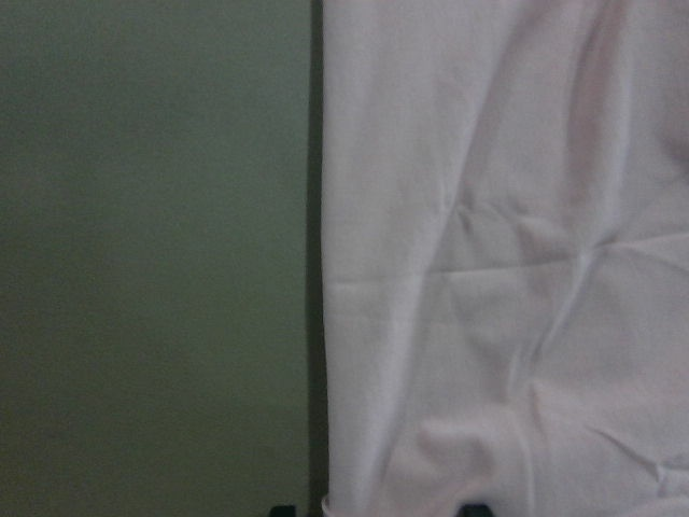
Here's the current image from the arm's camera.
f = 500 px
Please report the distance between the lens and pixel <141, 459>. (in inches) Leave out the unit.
6.0
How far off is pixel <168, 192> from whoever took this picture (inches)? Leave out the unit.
6.3
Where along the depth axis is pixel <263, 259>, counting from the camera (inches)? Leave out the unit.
6.4
